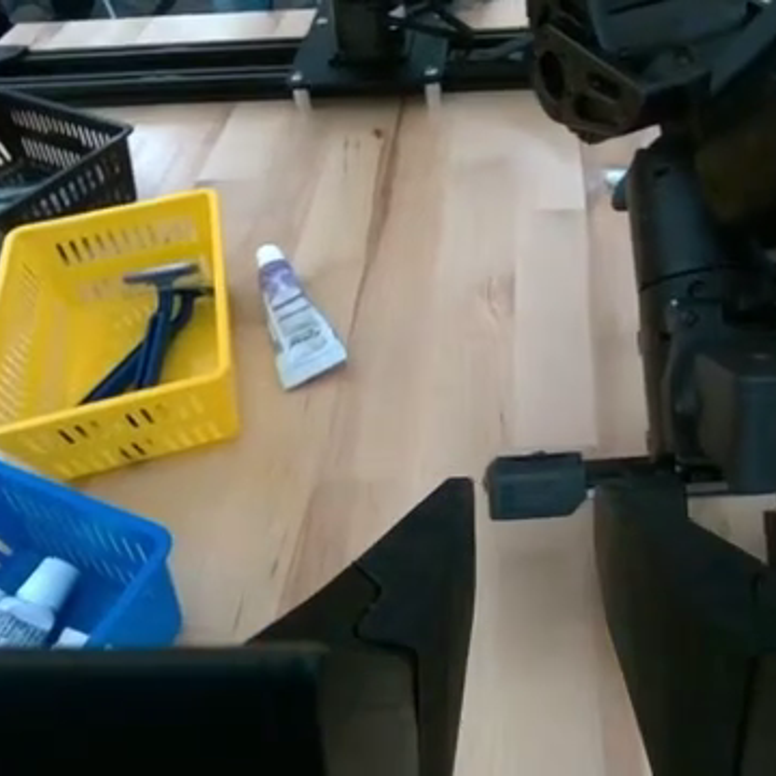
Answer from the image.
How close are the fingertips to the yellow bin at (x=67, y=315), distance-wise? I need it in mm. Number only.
381
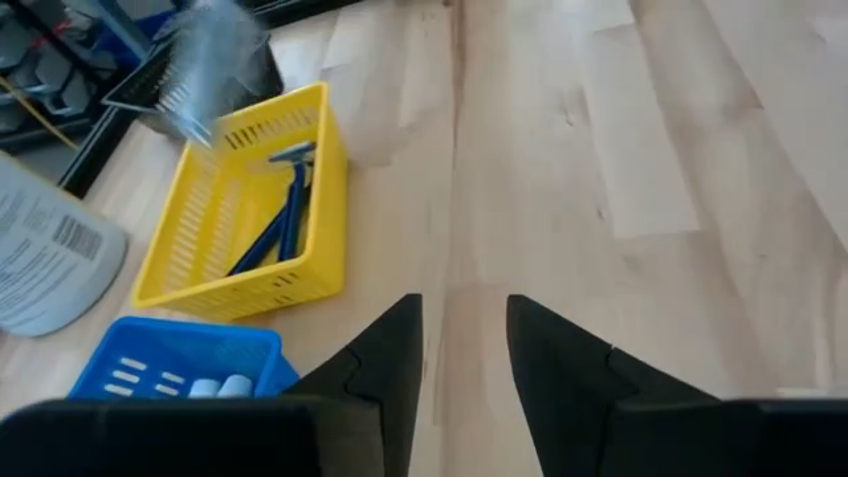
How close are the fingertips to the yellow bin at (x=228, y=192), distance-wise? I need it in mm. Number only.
266
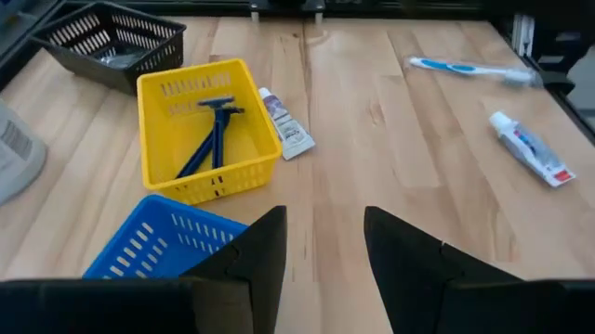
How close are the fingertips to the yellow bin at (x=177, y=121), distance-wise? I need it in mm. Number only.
291
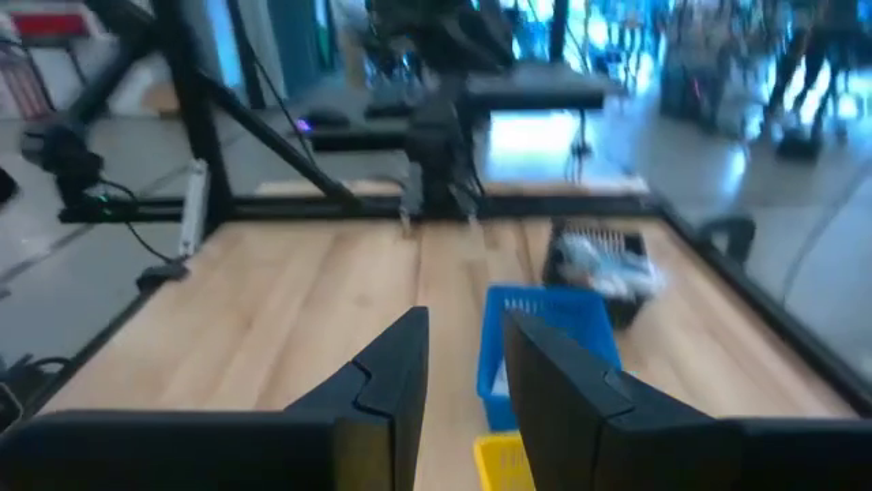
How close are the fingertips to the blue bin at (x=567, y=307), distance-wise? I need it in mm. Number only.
355
